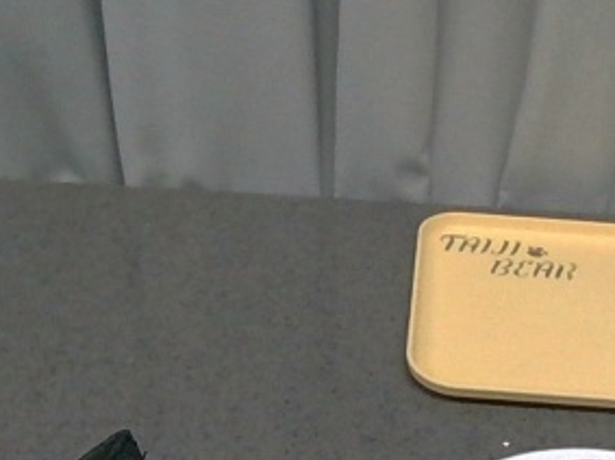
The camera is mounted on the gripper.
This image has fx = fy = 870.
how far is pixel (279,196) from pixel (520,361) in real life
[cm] 30.3 centimeters
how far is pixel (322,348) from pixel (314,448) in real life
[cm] 9.9 centimeters
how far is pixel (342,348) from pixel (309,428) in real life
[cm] 8.4 centimeters
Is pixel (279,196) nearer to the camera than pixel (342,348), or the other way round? pixel (342,348)
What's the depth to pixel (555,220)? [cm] 71.9 centimeters
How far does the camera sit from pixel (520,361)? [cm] 55.6 centimeters
